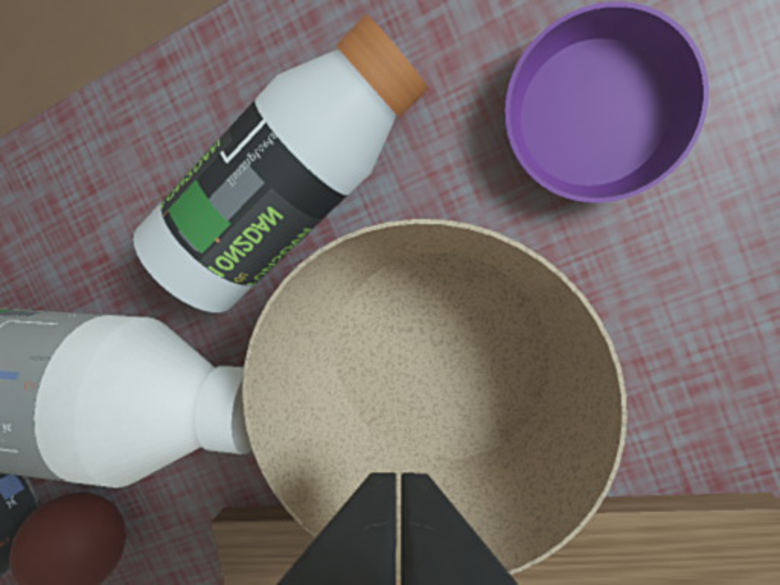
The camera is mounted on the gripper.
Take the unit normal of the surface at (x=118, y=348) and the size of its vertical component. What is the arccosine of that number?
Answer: approximately 65°
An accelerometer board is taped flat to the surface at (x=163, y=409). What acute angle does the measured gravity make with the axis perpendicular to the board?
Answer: approximately 36°
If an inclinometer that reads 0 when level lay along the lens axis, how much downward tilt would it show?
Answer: approximately 76°
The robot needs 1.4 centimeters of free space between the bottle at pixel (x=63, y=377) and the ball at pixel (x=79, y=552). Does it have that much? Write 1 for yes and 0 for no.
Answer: 1
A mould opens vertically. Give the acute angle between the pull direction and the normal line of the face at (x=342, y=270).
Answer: approximately 73°
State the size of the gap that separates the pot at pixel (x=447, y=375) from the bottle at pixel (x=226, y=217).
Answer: approximately 1.5 centimeters
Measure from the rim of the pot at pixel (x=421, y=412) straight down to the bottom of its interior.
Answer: approximately 5.3 centimeters
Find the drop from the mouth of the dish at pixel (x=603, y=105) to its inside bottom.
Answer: approximately 1.5 centimeters
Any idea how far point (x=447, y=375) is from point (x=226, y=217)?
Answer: approximately 10.0 centimeters
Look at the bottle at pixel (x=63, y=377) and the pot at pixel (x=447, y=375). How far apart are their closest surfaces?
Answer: approximately 1.0 centimeters
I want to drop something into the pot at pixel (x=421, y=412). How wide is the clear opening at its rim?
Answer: approximately 10.8 centimeters
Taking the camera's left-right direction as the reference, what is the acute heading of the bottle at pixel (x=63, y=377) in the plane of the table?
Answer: approximately 1°
